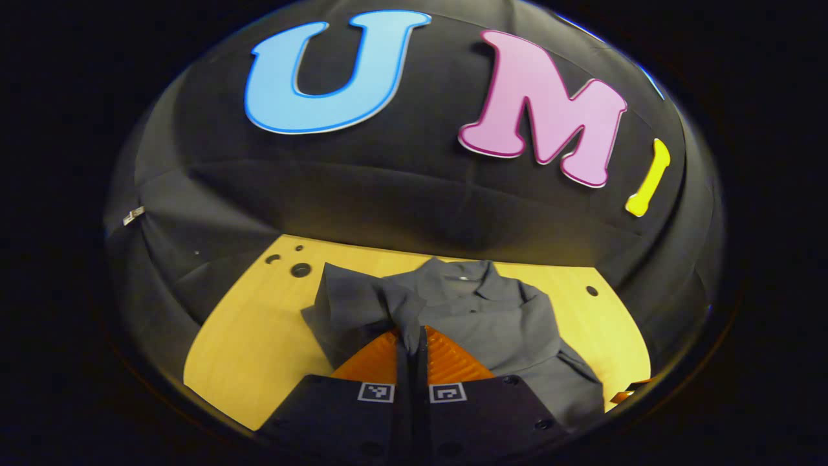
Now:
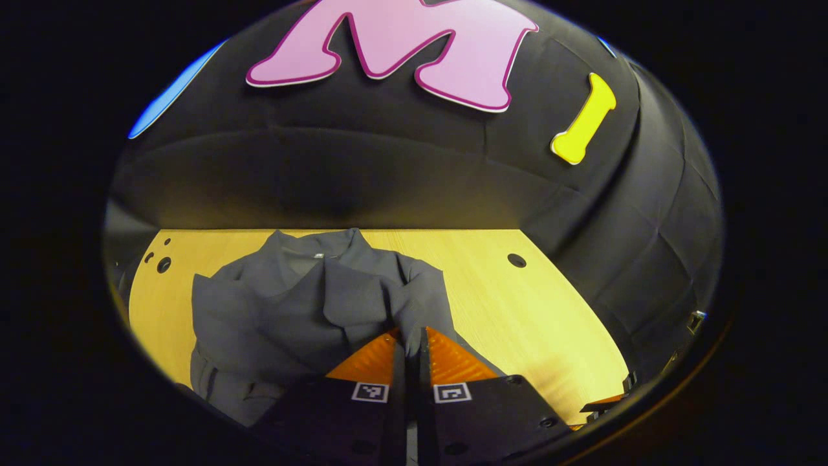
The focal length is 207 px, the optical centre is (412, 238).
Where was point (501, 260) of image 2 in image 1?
[581, 290]
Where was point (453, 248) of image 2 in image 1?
[550, 279]
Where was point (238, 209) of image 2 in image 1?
[404, 234]
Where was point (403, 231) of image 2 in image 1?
[515, 264]
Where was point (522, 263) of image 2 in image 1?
[595, 293]
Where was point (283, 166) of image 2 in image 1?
[464, 210]
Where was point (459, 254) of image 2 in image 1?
[554, 283]
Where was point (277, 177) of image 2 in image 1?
[455, 217]
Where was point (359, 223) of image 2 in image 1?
[495, 256]
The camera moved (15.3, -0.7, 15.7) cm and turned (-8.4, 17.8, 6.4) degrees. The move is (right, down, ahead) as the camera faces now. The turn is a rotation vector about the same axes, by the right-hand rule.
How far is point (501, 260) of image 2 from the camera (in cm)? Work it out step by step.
In image 1: (581, 290)
Lens distortion: too large to triangulate
Depth by eye ~ 44.6 cm
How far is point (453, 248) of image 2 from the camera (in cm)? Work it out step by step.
In image 1: (550, 279)
Lens distortion: too large to triangulate
Depth by eye ~ 44.6 cm
